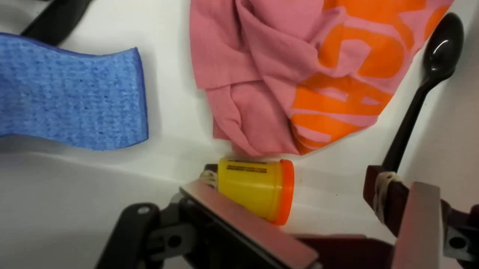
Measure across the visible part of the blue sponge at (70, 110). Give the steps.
Physical span ≈ 5.9 cm
Endpoints: (67, 144), (77, 53)
Apparent span = √((77 - 67)² + (144 - 53)²) = 92 px
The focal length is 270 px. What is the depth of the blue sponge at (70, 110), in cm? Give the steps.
Depth = focal length · physical span / apparent span = 270 · 5.9 / 92 = 17.3 cm
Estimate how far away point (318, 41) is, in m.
0.167
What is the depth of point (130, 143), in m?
0.187
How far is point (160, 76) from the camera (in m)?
0.202
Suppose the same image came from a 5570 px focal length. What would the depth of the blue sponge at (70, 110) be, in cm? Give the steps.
Depth = focal length · physical span / apparent span = 5570 · 5.9 / 92 = 357.2 cm
